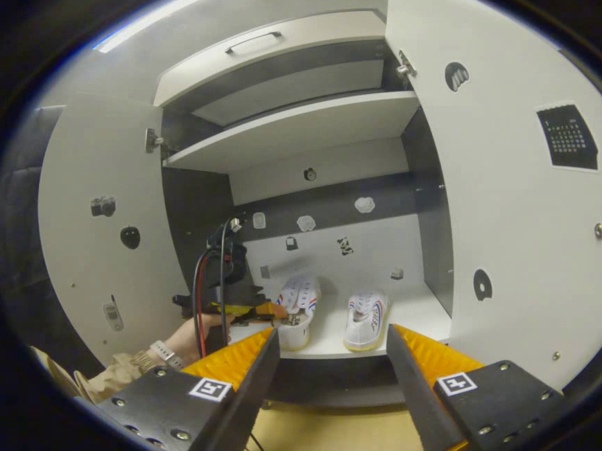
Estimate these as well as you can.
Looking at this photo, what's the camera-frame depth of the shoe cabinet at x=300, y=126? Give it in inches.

14

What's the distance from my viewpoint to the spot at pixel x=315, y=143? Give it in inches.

19

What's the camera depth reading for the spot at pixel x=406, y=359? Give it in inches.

3

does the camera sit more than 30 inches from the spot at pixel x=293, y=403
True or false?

False.

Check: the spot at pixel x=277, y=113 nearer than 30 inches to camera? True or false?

True.

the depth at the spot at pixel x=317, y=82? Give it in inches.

17

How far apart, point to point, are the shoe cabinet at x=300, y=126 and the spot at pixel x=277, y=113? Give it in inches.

2

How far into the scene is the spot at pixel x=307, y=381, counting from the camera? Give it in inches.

18

